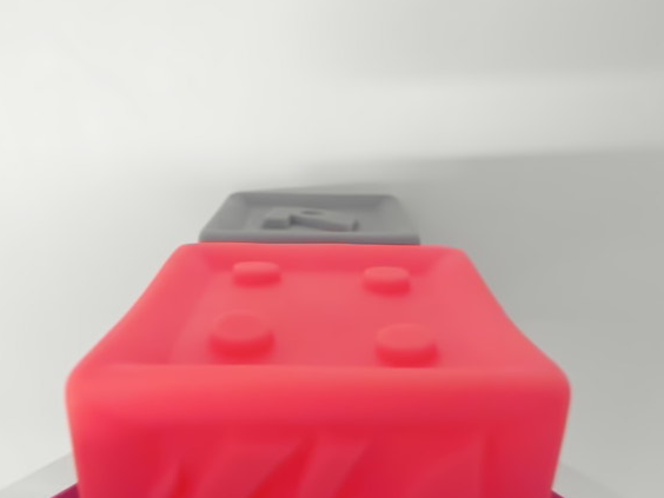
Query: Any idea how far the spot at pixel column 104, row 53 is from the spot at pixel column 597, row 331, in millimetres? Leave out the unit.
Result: 188
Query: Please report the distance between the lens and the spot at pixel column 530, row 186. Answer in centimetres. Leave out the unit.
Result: 19.7
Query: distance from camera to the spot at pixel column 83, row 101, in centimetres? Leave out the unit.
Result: 18.7
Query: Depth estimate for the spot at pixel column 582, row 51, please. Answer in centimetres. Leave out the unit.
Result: 18.6
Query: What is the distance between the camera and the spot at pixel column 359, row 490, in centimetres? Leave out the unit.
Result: 7.1
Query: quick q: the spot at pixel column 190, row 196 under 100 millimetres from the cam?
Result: No
